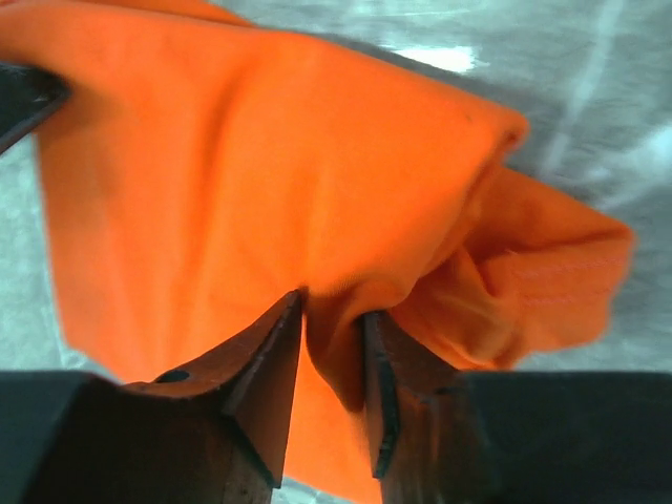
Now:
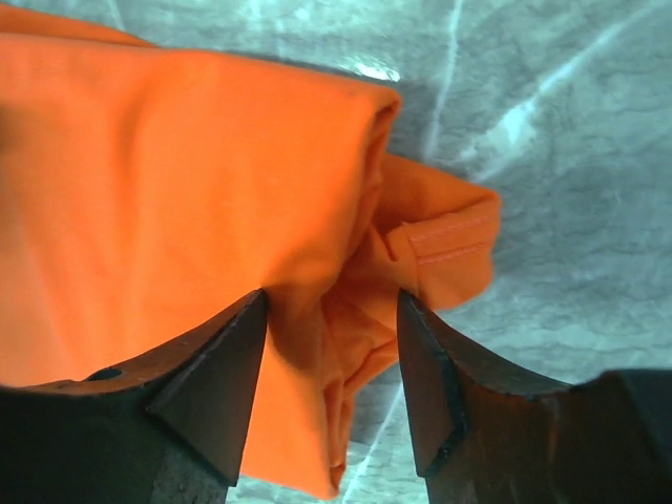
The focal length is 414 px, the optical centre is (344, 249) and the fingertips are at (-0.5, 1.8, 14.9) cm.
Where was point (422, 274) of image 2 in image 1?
[525, 315]
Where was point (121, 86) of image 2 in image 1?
[213, 66]
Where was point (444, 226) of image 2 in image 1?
[560, 263]
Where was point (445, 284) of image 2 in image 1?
[550, 329]
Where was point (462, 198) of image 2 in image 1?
[584, 229]
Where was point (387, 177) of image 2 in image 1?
[496, 195]
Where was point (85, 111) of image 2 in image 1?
[175, 90]
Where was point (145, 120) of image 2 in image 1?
[234, 109]
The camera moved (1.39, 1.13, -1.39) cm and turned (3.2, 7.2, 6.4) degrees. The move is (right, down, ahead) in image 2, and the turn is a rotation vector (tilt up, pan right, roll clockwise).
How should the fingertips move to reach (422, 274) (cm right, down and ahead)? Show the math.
Same point in image 1: (525, 315)
Lens distortion: small
With the camera's turn undone = (525, 315) rotated by (-3.2, -7.2, -6.4) degrees = (474, 318)
Disparity in x = 474 − 422 = 52 px
Pixels from centre = 474 − 344 = 130 px
Depth = (focal length × move right − pixels from centre × move ahead) / disparity = (414 × 1.39 − 130 × (-1.39)) / 52 = (575.46 − (-180.7)) / 52 = 756.16 / 52 = 14.5 cm
Right of the camera = (x − centre x) × depth / focal length = (422 − 344) × 14.5 / 414 = 2.7 cm
Down from the camera = (y − centre y) × depth / focal length = (274 − 249) × 14.5 / 414 = 0.9 cm
From the fingertips = (right, down, depth) − fingertips = (2.7, 0.9, 14.5) − (-0.5, 1.8, 14.9) = (3.2, -0.9, -0.4) cm
Between the fingers? maybe
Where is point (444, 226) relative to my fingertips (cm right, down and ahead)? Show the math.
Same point in image 1: (560, 263)
Lens distortion: small
With the camera's turn undone = (560, 263) rotated by (-3.2, -7.2, -6.4) degrees = (499, 265)
Disparity in x = 499 − 444 = 55 px
Pixels from centre = 499 − 344 = 155 px
Depth = (focal length × move right − pixels from centre × move ahead) / disparity = (414 × 1.39 − 155 × (-1.39)) / 55 = (575.46 − (-215.45)) / 55 = 790.91 / 55 = 14.4 cm
Right of the camera = (x − centre x) × depth / focal length = (444 − 344) × 14.4 / 414 = 3.5 cm
Down from the camera = (y − centre y) × depth / focal length = (226 − 249) × 14.4 / 414 = -0.8 cm
From the fingertips = (right, down, depth) − fingertips = (3.5, -0.8, 14.4) − (-0.5, 1.8, 14.9) = (4.0, -2.6, -0.5) cm
Between the fingers? no
